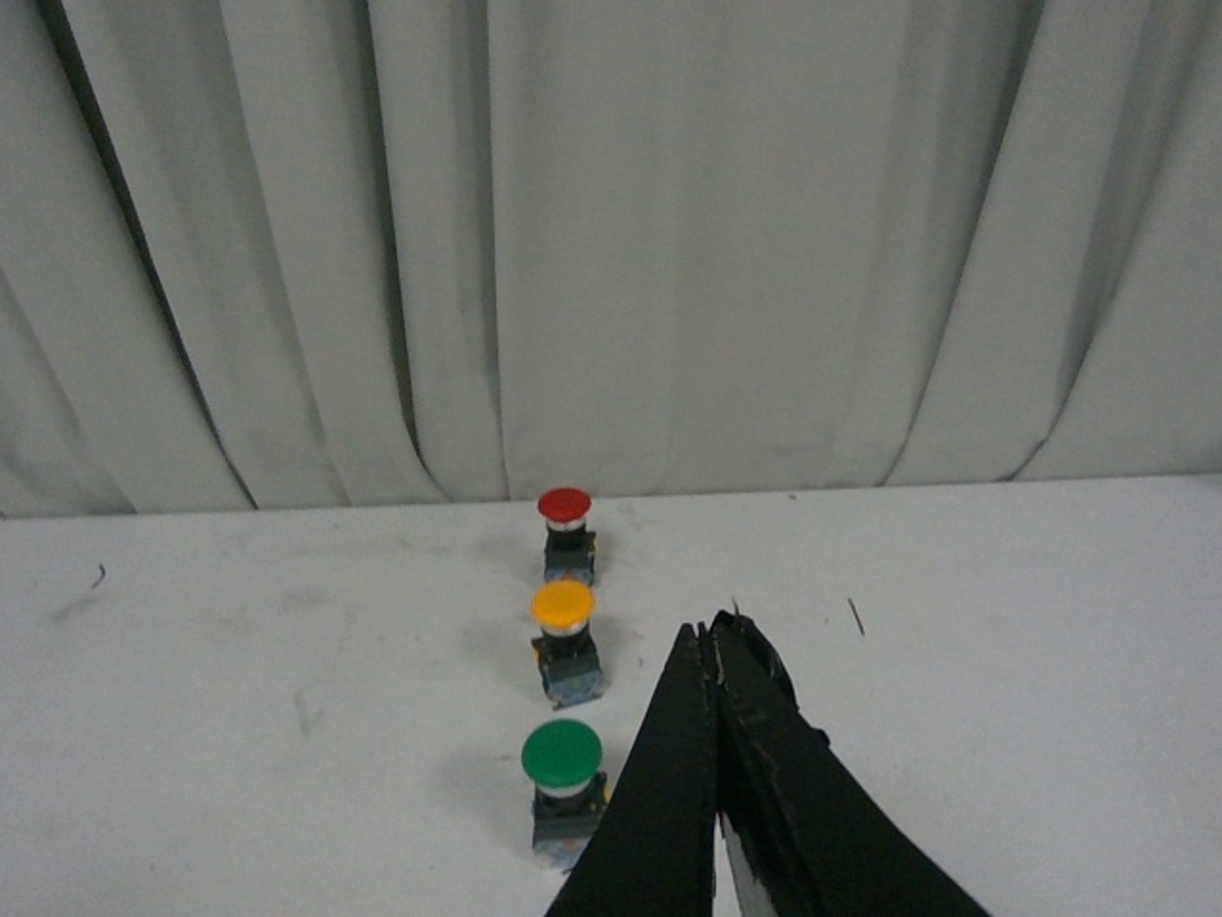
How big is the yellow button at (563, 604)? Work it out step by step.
Real span: about 3.6 cm
Endpoints: (533, 604), (594, 604)
Apparent span = 594 - 533 = 61 px
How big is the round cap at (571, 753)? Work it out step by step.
Real span: about 3.7 cm
Endpoints: (522, 753), (600, 753)
Apparent span = 600 - 522 = 78 px
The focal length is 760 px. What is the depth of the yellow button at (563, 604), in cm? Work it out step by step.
Distance = focal length * real span / apparent span = 760 * 3.6 / 61 = 44.9 cm
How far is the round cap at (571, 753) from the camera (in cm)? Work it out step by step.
Distance = focal length * real span / apparent span = 760 * 3.7 / 78 = 36.1 cm
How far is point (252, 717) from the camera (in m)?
0.479
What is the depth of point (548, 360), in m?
0.583
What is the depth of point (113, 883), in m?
0.389
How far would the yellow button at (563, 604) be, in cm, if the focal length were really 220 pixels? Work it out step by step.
Distance = focal length * real span / apparent span = 220 * 3.6 / 61 = 13.0 cm
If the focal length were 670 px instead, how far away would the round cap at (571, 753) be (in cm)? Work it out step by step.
Distance = focal length * real span / apparent span = 670 * 3.7 / 78 = 31.8 cm
